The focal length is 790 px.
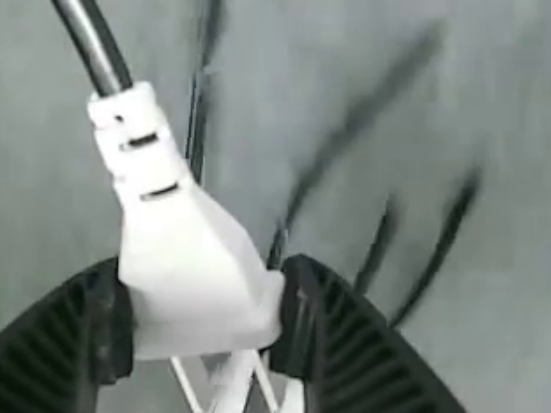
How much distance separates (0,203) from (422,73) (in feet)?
0.465

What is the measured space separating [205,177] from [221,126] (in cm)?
1.8

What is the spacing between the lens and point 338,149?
0.873 feet

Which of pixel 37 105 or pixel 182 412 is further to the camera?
pixel 182 412

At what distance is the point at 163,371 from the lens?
11.28 inches

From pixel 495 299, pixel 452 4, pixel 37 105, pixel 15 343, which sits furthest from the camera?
pixel 495 299

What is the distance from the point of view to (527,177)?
292mm

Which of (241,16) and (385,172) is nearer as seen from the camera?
(241,16)

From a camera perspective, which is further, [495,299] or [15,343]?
[495,299]

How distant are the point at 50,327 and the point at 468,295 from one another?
0.741ft

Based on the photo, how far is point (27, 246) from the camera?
0.253 metres

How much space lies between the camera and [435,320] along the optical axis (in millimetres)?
310

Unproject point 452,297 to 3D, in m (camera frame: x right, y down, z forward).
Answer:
(0.067, 0.034, 0.307)

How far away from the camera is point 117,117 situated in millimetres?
113

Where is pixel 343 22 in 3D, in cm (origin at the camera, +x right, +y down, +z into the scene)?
(2.1, -5.8, 24.8)

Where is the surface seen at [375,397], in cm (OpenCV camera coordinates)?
(1.3, 2.4, 10.3)

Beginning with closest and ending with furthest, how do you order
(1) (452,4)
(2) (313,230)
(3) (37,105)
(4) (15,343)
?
(4) (15,343)
(3) (37,105)
(1) (452,4)
(2) (313,230)

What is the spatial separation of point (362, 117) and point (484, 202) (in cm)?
6.1

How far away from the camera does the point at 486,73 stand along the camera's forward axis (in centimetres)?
26.9

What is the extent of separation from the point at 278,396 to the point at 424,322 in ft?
0.206

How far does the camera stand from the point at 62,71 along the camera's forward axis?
232 millimetres

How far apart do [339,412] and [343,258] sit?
7.30 inches

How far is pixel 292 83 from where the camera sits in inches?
9.92
